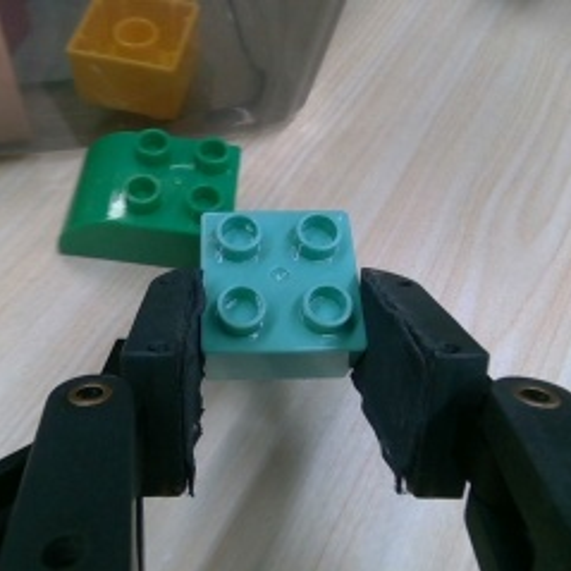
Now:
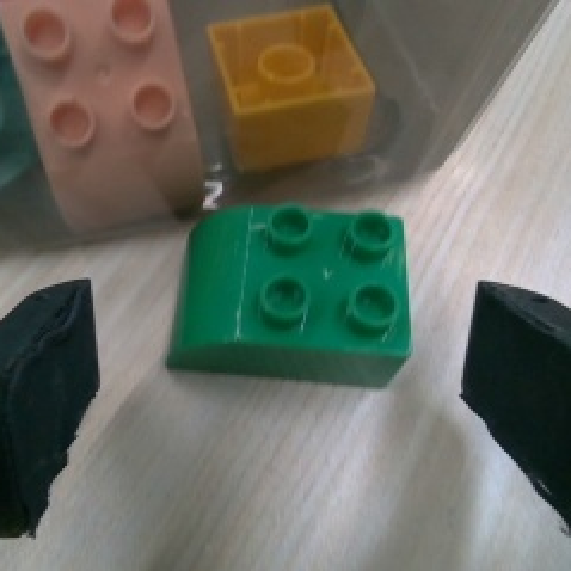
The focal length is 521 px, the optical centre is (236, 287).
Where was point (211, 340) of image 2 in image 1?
[92, 220]
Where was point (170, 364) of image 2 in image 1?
[62, 247]
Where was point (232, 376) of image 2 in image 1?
[110, 260]
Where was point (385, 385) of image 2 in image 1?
hidden
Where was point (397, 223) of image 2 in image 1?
[234, 148]
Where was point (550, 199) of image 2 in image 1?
[371, 152]
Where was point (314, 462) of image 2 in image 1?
hidden
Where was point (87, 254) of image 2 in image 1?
[2, 168]
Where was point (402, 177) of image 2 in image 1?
[255, 124]
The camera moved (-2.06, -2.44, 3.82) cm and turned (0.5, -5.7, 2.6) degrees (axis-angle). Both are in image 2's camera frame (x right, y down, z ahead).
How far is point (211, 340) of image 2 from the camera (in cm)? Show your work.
Match in image 1: (92, 220)
Lens distortion: small
With the camera's turn undone = (92, 220) rotated by (-0.5, 5.7, -2.6) degrees = (144, 231)
Shift in y = 231 - 340 = -109 px
Pixels from centre = 231 - 287 = -56 px
Depth = (focal length · move down - pixels from centre · move ahead) / shift = (521 · (-2.44) - (-56) · 3.82) / (-109) = (-1271.24 - (-213.92)) / (-109) = -1057.32 / (-109) = 9.7 cm
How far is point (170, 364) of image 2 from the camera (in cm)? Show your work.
Match in image 1: (62, 247)
Lens distortion: small
With the camera's turn undone = (62, 247) rotated by (-0.5, 5.7, -2.6) degrees = (117, 259)
Shift in y = 259 - 364 = -105 px
Pixels from centre = 259 - 287 = -28 px
Depth = (focal length · move down - pixels from centre · move ahead) / shift = (521 · (-2.44) - (-28) · 3.82) / (-105) = (-1271.24 - (-106.96)) / (-105) = -1164.28 / (-105) = 11.1 cm
